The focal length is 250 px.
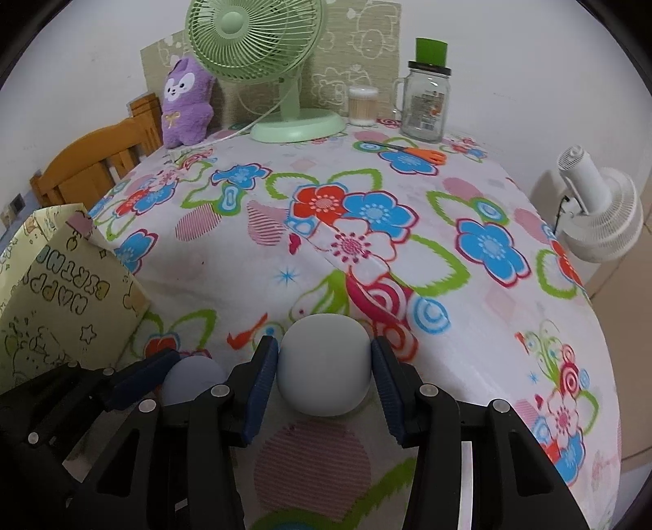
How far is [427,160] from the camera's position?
0.975 feet

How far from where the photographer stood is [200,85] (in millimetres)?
339

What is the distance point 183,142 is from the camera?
0.406 meters

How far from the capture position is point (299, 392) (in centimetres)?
10.7

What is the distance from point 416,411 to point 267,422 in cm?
7.9

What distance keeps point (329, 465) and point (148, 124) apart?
0.711 meters

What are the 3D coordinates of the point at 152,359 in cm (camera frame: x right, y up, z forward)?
(-9.5, -4.4, 11.0)

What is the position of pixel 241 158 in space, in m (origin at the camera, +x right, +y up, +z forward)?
(-0.121, 0.176, 0.320)

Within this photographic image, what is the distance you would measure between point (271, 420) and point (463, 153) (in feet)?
1.428

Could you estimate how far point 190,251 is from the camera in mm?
196

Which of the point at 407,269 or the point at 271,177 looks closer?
the point at 407,269

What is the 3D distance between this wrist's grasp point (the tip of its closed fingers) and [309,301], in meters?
0.039

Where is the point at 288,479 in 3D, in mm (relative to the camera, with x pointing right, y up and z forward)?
(-18, -98, 93)

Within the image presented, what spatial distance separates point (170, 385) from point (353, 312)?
11.7 centimetres

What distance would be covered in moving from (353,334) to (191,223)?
19.8 centimetres

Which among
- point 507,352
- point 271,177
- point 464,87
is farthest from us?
point 464,87

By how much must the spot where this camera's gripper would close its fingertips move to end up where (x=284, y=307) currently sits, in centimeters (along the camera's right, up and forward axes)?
(-2.6, 1.9, 2.9)

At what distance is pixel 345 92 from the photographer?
1.356 ft

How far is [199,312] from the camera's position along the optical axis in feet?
0.517

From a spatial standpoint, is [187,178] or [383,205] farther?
[187,178]

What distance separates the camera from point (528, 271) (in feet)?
0.552

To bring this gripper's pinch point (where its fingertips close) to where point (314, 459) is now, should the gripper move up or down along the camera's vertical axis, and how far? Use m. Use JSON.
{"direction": "down", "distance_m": 0.052}

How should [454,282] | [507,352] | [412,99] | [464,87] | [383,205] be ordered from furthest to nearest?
[464,87] → [412,99] → [383,205] → [454,282] → [507,352]

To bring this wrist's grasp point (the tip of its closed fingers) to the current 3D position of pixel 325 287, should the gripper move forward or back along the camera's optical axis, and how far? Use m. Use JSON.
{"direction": "forward", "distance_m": 0.034}

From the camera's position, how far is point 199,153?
36.1 cm

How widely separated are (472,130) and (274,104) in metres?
0.449

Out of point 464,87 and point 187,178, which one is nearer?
point 187,178
